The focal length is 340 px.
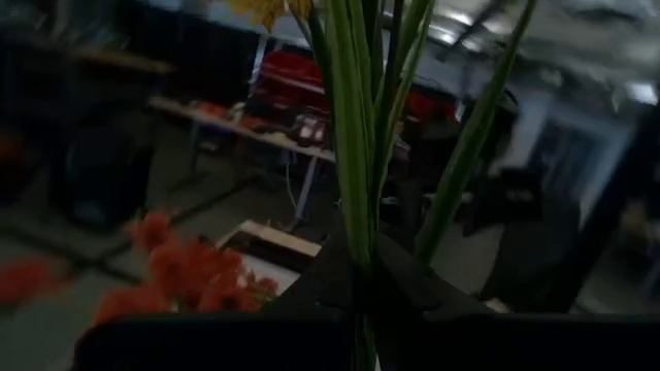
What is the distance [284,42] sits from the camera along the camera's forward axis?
3.792 meters

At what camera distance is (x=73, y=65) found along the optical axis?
277.2 cm

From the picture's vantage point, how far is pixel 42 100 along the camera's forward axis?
8.532ft

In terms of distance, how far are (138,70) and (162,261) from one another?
137.50 inches

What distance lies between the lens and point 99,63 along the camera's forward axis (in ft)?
9.477

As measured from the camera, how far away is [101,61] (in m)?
2.892

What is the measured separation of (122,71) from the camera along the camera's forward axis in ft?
9.824

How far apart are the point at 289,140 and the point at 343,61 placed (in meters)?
2.911

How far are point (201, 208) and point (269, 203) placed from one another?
0.724 m

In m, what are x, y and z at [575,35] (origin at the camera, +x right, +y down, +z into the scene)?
(2.013, -1.264, 2.728)

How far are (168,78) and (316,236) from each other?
218.5 centimetres

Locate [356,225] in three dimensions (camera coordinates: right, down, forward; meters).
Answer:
(0.006, 0.010, 0.088)

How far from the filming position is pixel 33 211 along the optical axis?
2.215 m

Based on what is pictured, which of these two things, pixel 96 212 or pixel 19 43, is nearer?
pixel 96 212

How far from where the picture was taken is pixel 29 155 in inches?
93.73

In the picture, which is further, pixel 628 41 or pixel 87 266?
pixel 628 41

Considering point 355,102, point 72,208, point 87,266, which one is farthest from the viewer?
point 72,208
